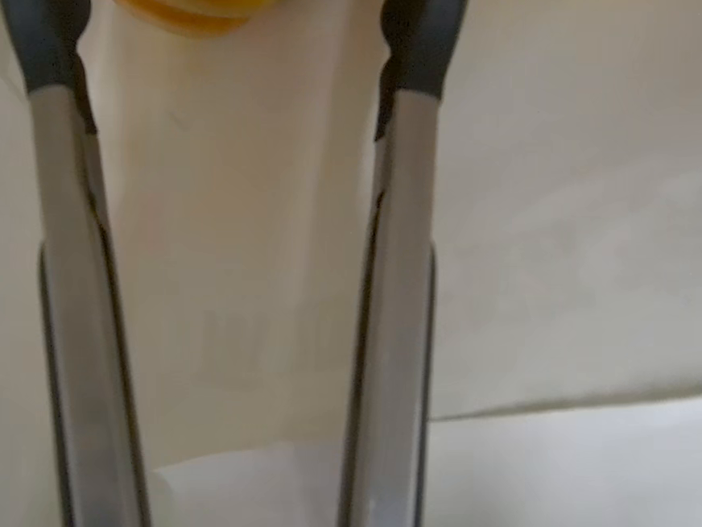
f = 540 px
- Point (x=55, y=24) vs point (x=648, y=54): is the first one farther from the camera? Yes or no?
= No.
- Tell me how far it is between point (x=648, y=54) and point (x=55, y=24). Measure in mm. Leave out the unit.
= 139
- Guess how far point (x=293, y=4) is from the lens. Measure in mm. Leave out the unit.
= 185
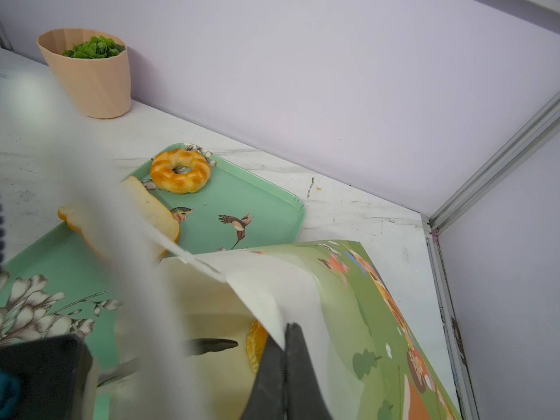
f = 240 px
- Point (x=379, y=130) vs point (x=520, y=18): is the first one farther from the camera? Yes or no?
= Yes.
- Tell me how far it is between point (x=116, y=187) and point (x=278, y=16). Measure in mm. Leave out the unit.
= 401
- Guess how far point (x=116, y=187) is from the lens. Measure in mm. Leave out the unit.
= 407
